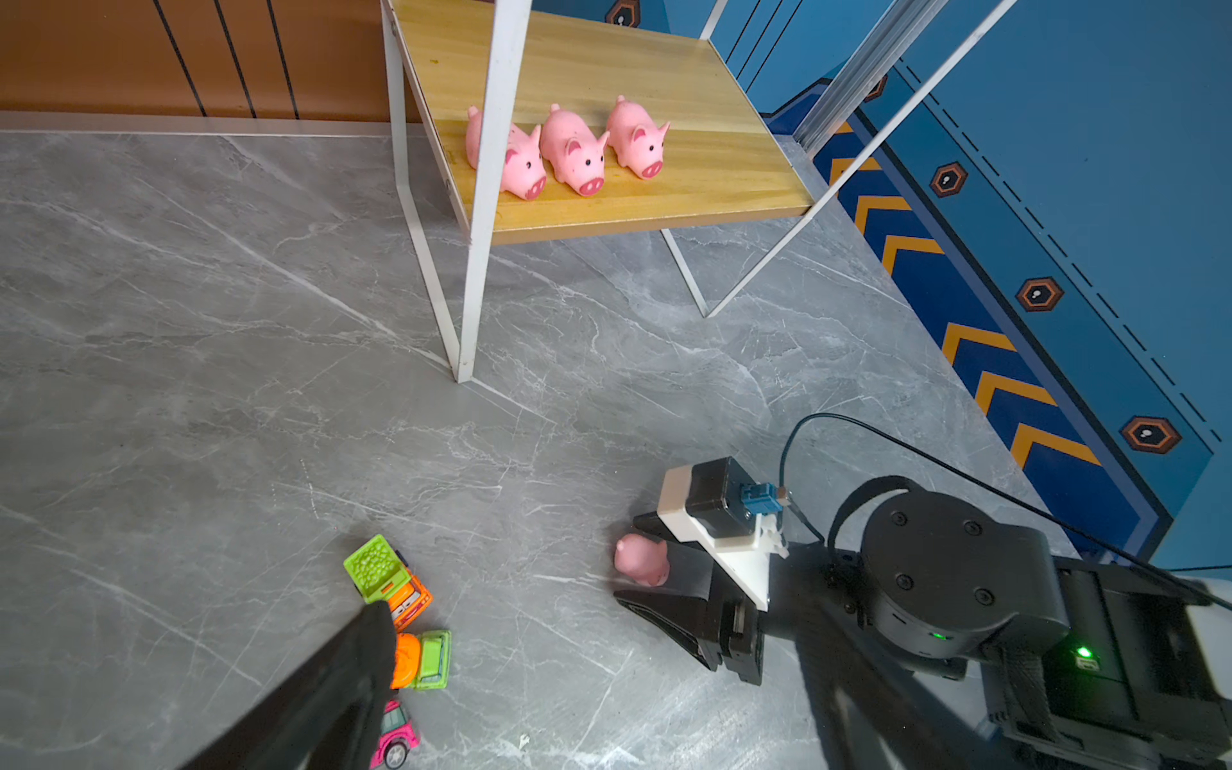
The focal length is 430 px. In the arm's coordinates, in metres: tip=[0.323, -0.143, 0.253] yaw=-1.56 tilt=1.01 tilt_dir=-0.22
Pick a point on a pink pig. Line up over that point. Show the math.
Pink pig: at (571, 148)
Where the gripper would land: (475, 631)
Offset right in the image ≈ 0.003 m
Offset up in the image ≈ 0.224 m
Image right, in the arm's axes = (cos(yaw), sin(yaw)) = (cos(-1.56), sin(-1.56)) = (0.011, -1.000)
Image up, in the arm's axes = (-sin(yaw), cos(yaw)) = (1.000, 0.011)
Move = offset right · image right + offset up · image up = 0.003 · (0.011, -1.000) + 0.224 · (1.000, 0.011) = (0.224, -0.001) m
New position = tip + move = (0.323, -0.143) + (0.224, -0.001) = (0.547, -0.144) m
Distance to move = √(0.224² + (-0.001)²) = 0.224 m
Lined up to begin with (within 0.02 m)? 0.224 ≥ 0.02, so no
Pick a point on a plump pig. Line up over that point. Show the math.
Plump pig: at (631, 126)
Where the gripper would land: (475, 631)
Offset right in the image ≈ 0.043 m
Offset up in the image ≈ 0.263 m
Image right, in the arm's axes = (cos(yaw), sin(yaw)) = (cos(-1.56), sin(-1.56)) = (0.011, -1.000)
Image up, in the arm's axes = (-sin(yaw), cos(yaw)) = (1.000, 0.011)
Move = offset right · image right + offset up · image up = 0.043 · (0.011, -1.000) + 0.263 · (1.000, 0.011) = (0.263, -0.040) m
New position = tip + move = (0.323, -0.143) + (0.263, -0.040) = (0.586, -0.183) m
Distance to move = √(0.263² + (-0.040)²) = 0.266 m
Lined up to begin with (within 0.02 m)? 0.266 ≥ 0.02, so no
